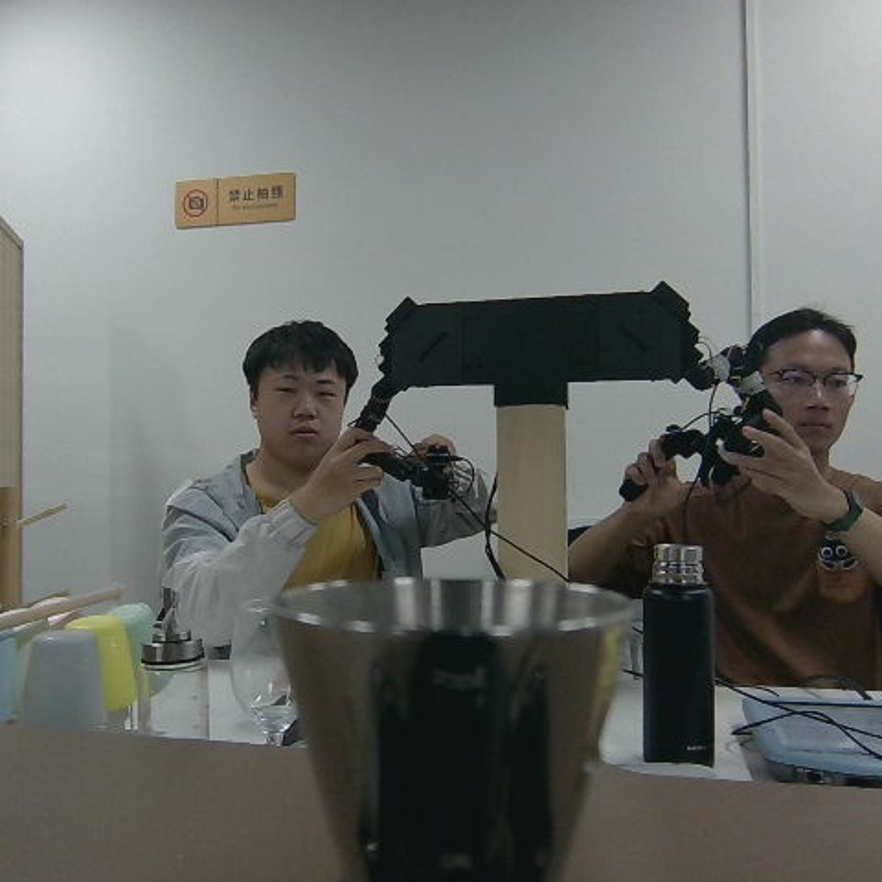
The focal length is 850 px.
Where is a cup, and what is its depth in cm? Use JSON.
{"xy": [63, 680], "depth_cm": 75.2}
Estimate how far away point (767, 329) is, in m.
1.573
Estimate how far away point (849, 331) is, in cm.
152.9
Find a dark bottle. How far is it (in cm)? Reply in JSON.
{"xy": [680, 605], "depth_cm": 85.6}
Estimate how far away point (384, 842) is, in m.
0.242
